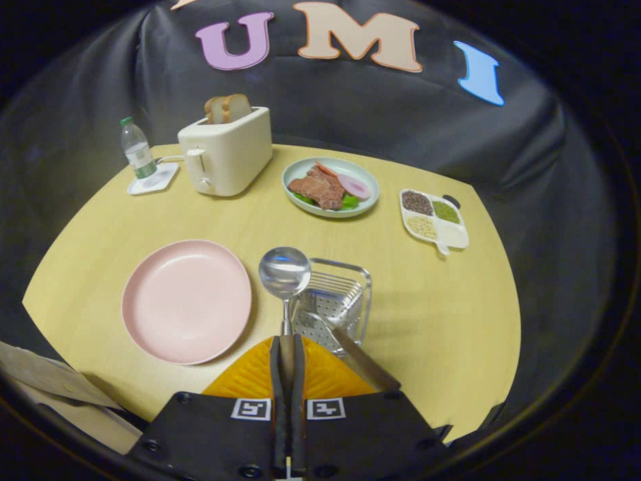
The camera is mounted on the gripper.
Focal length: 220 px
<question>How much distance separates the camera from the spot at column 120, row 164?
1) 94.2 cm
2) 63.9 cm</question>
<answer>2</answer>
<question>distance from camera to the spot at column 225, row 310?
1) 27.0 cm
2) 15.6 cm</question>
<answer>1</answer>
<question>Which of the spot at column 125, row 343 and the spot at column 340, row 193 is at the greater distance from the camera?
1) the spot at column 125, row 343
2) the spot at column 340, row 193</question>
<answer>2</answer>
<question>The spot at column 165, row 272 or the spot at column 367, row 143, farther from camera?
1) the spot at column 367, row 143
2) the spot at column 165, row 272</question>
<answer>1</answer>
<question>How far back from the lens is the spot at column 383, row 337?
1) 16.1 cm
2) 5.5 cm
3) 27.5 cm
4) 9.4 cm</question>
<answer>3</answer>
<question>What is the distance between the spot at column 225, row 310 and the spot at column 120, row 164, measured point to point?
1) 47.4 cm
2) 205.3 cm
3) 98.6 cm</question>
<answer>3</answer>
